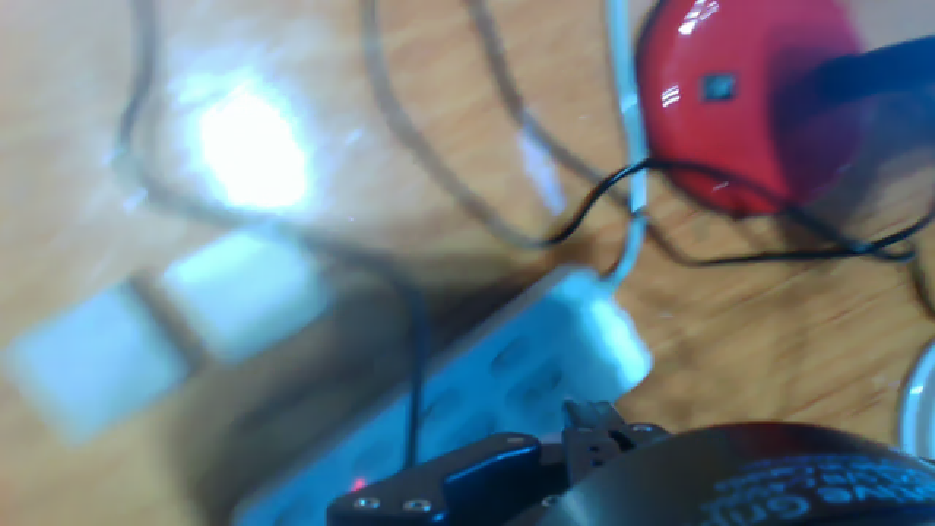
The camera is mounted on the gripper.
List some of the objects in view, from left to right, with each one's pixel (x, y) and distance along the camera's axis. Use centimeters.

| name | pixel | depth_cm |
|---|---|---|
| black cable | [398, 120] | 33.0 |
| black cable | [405, 288] | 33.9 |
| white power strip | [564, 336] | 33.2 |
| white cable | [623, 56] | 35.7 |
| red round lamp base | [726, 85] | 35.1 |

